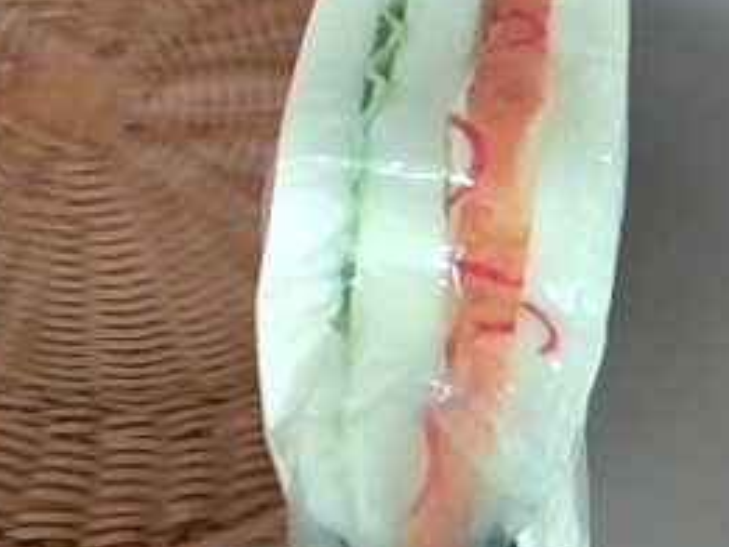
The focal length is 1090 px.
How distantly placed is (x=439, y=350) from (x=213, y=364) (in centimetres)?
23.5

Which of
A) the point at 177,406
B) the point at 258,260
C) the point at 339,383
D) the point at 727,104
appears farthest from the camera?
the point at 177,406

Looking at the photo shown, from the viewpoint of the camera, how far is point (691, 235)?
1.090 ft

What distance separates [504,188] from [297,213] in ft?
0.089

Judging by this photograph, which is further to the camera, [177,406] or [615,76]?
[177,406]

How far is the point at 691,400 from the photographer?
0.354 m

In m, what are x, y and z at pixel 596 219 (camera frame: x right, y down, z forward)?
(0.030, -0.007, 0.140)

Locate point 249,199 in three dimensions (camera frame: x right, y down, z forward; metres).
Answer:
(-0.034, -0.023, 0.336)

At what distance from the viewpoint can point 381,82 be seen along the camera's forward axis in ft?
0.489

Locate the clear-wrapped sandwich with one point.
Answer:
[459,227]

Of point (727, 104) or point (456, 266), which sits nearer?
point (456, 266)

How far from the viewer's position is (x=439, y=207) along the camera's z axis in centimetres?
14.0

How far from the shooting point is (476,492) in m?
0.132

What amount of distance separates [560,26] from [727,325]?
21.8cm

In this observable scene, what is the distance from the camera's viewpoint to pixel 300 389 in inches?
5.46

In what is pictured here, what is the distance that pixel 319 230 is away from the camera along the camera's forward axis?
0.465 feet

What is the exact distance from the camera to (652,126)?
321mm
